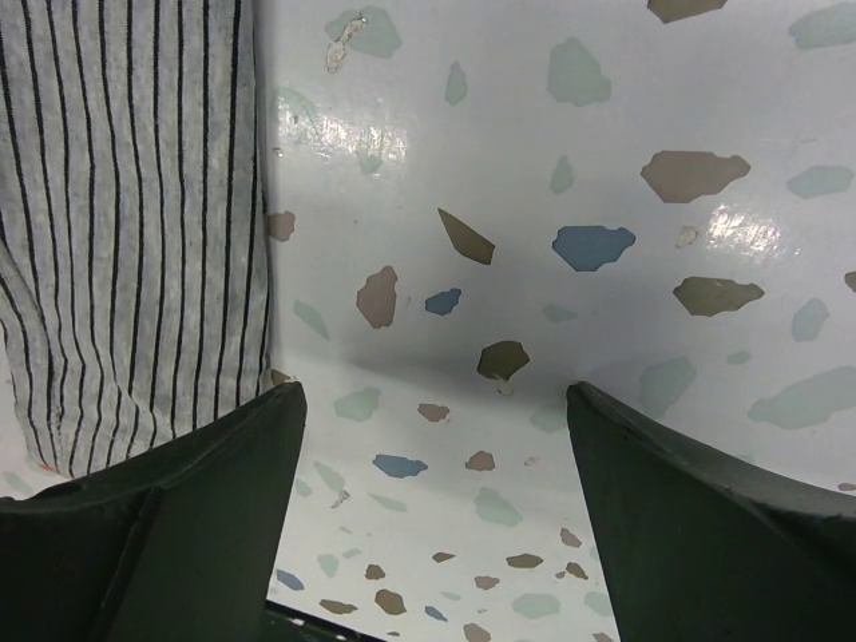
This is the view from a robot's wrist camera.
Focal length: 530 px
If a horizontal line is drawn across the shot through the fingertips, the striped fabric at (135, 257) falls above it.
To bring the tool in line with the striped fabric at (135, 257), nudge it left.
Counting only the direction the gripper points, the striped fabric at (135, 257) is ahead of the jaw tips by 3.8 centimeters.
